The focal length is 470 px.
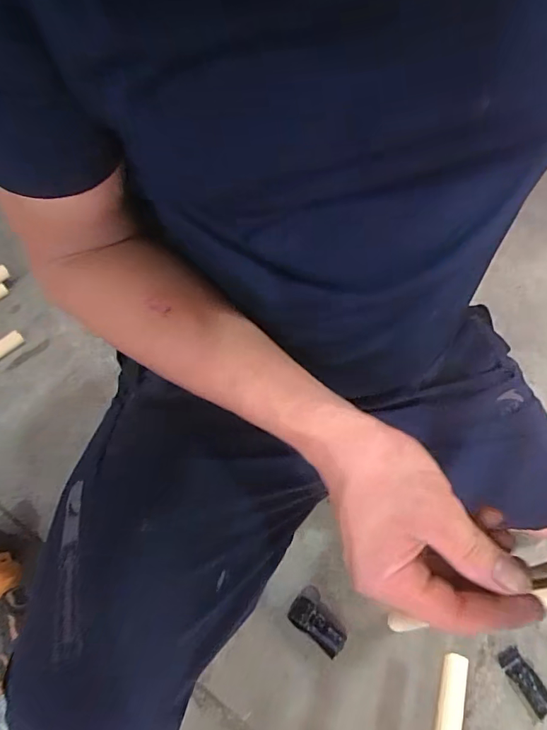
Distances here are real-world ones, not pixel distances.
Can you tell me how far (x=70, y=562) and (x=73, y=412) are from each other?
1.972 feet

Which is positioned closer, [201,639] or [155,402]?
[201,639]

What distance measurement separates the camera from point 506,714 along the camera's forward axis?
60.8 centimetres

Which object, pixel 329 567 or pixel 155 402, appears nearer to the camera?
pixel 155 402

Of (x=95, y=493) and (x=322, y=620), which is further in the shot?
(x=322, y=620)

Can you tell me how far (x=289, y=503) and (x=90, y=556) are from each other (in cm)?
16.9

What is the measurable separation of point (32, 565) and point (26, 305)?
0.501 m

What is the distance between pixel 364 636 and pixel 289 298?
54.1 centimetres

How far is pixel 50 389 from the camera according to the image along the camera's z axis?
877 millimetres

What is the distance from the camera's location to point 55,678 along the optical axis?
0.280 metres

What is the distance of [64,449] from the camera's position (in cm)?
83.2

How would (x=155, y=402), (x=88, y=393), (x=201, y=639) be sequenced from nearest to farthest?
(x=201, y=639)
(x=155, y=402)
(x=88, y=393)

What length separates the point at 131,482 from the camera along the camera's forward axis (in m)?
0.352

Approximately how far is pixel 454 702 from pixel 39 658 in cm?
43.3

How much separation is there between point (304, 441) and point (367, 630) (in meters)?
0.505

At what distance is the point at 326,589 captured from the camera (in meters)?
0.688

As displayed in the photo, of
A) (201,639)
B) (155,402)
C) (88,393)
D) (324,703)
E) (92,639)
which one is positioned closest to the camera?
(92,639)

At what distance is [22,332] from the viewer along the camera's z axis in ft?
2.968

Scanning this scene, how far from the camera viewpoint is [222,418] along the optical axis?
1.309ft

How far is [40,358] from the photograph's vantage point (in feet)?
2.935

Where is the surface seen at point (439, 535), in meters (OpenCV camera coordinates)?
(0.089, 0.091, 0.249)

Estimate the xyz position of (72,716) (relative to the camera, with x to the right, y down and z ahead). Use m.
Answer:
(-0.117, 0.204, 0.271)

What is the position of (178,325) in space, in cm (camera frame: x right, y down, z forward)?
(-6.5, -2.7, 31.9)
